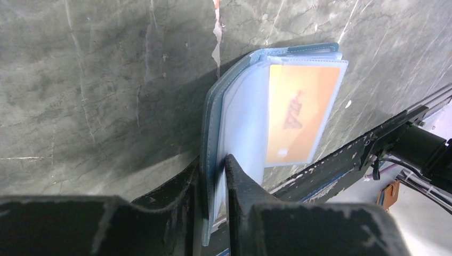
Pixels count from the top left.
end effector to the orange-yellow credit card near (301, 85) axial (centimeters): 5.1
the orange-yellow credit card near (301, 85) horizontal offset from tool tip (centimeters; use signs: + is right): 6.1
